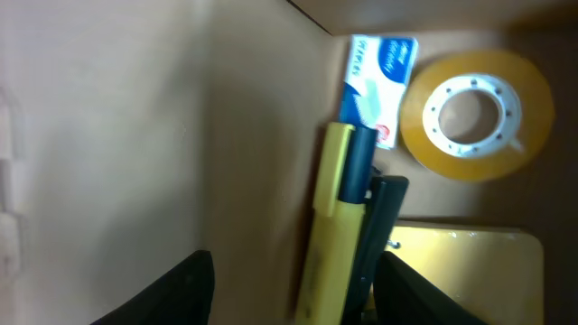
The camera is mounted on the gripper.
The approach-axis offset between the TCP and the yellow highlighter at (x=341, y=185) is 4.2cm.
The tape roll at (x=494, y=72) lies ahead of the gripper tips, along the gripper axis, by 5.9cm.
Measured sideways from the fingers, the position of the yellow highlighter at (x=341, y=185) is 2.3cm right.
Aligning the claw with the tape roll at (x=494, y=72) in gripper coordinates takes 8.8cm right and 5.2cm up.
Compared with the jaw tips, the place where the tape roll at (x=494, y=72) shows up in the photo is higher.
